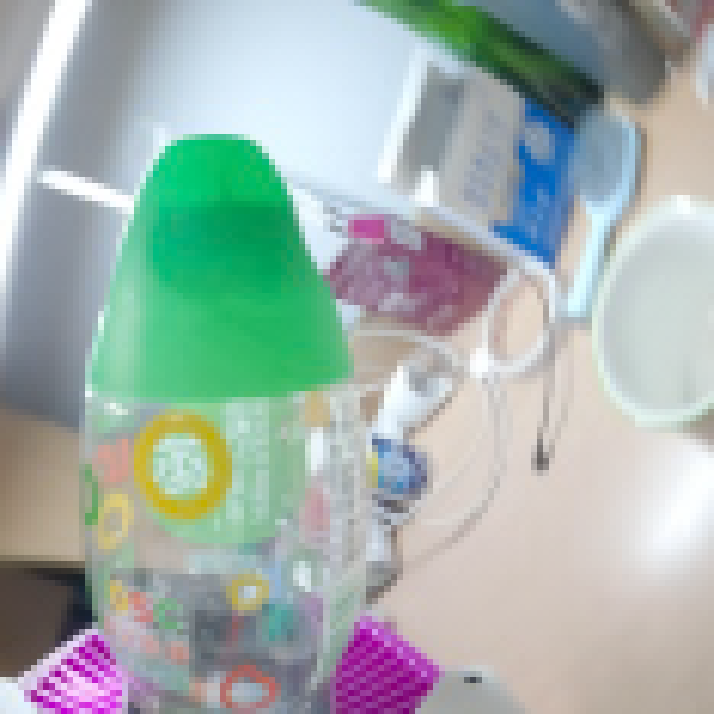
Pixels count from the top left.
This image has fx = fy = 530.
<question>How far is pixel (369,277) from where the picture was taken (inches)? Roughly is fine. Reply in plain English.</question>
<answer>Pixel (369,277) lies at roughly 19 inches from the camera.</answer>
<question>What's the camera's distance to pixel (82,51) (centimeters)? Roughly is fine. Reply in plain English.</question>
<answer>The camera sees pixel (82,51) at a depth of 48 centimeters.</answer>
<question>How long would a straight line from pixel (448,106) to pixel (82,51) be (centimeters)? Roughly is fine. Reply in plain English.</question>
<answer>Pixel (448,106) and pixel (82,51) sit about 42 centimeters from each other.</answer>
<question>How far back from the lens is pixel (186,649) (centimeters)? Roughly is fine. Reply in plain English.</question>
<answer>Relative to the camera, pixel (186,649) sits at a depth of 7 centimeters.</answer>
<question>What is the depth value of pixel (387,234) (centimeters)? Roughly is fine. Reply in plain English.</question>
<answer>Measured from the camera, pixel (387,234) is 44 centimeters away.</answer>
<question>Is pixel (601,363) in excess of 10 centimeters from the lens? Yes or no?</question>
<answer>yes</answer>
